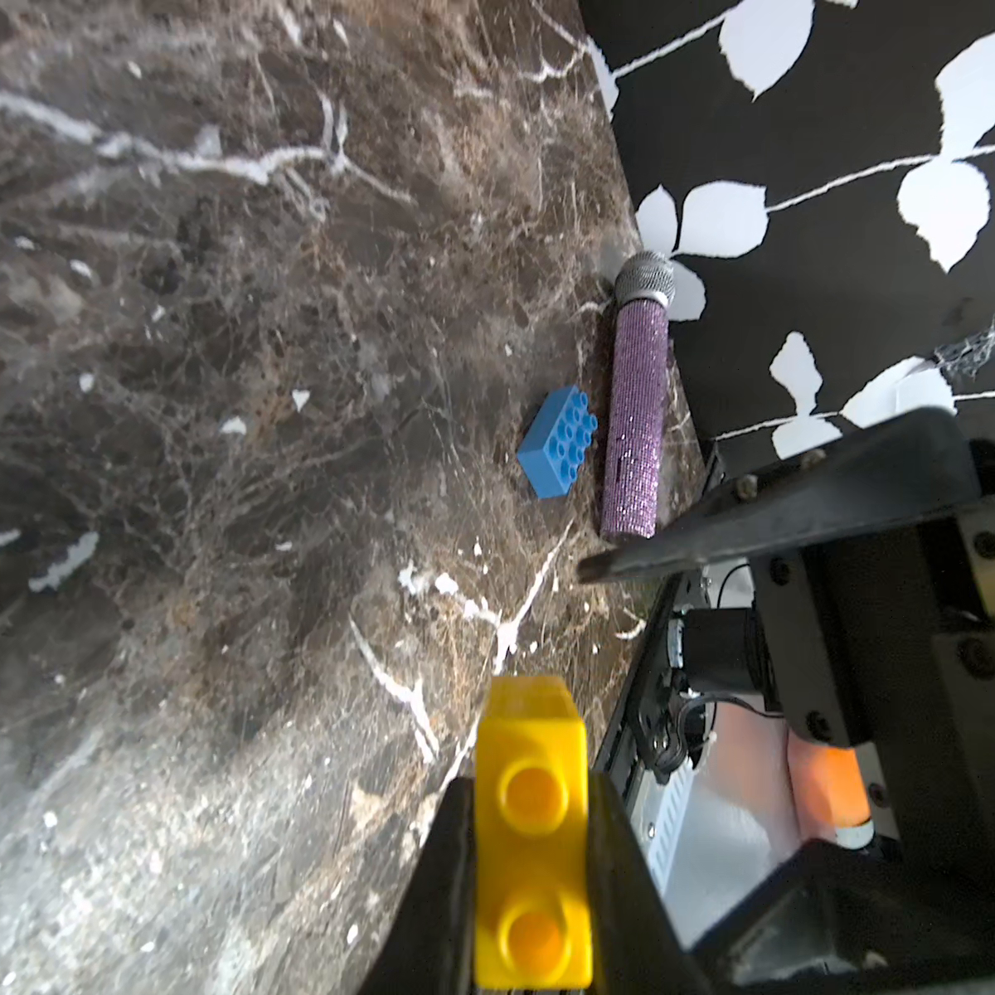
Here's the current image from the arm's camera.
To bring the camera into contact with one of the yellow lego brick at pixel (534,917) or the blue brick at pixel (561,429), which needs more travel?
the blue brick

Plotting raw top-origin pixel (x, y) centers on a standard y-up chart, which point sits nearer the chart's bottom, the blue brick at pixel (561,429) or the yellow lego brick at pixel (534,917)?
the blue brick

